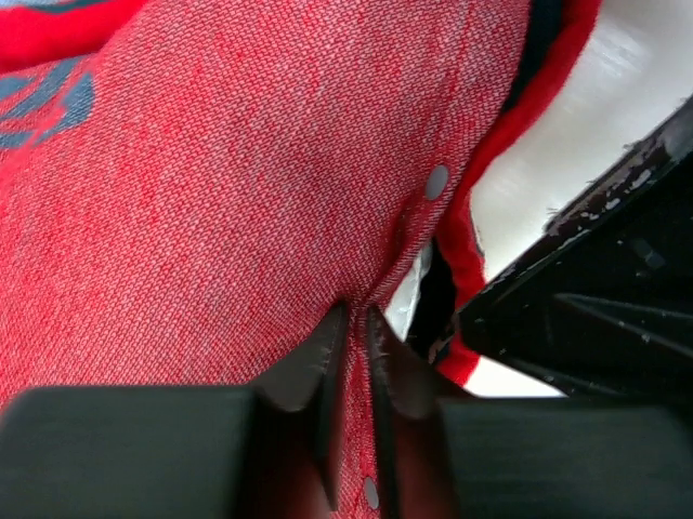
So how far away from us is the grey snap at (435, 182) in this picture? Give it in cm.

14.1 cm

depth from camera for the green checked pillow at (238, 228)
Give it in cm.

Not in view

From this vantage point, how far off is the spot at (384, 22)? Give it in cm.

12.4 cm

